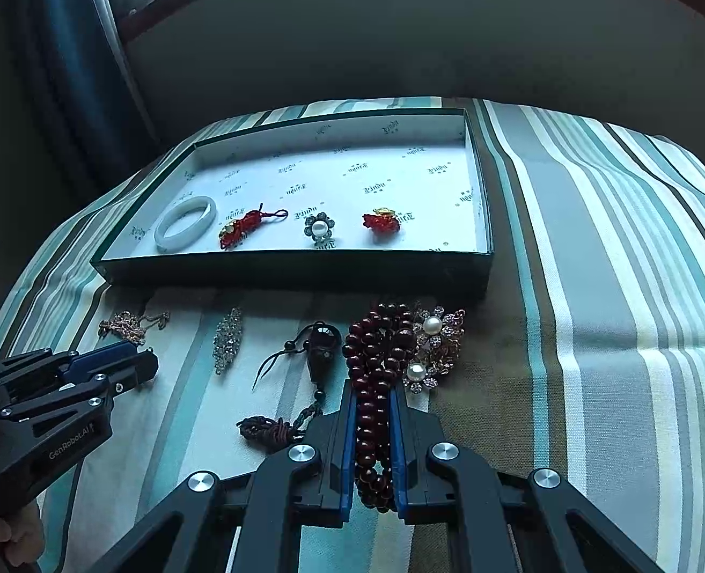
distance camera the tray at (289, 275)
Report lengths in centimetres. I'd estimate 19.5 cm.
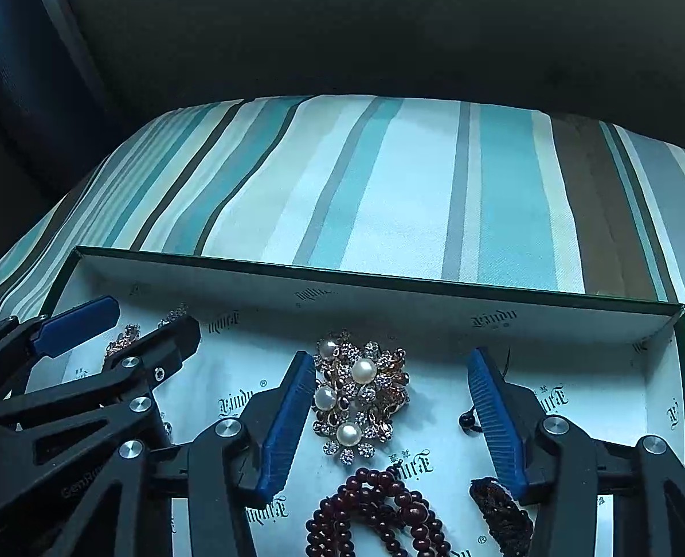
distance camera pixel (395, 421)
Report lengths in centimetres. I'd estimate 12.7 cm.
